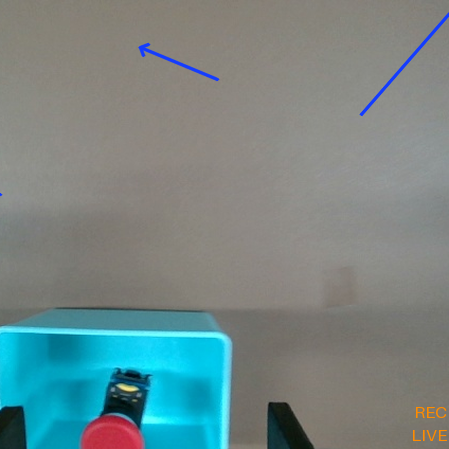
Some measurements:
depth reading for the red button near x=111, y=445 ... 24.4 centimeters
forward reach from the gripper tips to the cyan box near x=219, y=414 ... 9.0 centimeters
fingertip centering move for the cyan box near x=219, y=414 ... right 3.8 centimeters / down 4.4 centimeters
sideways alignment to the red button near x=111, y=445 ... left 2.8 centimeters
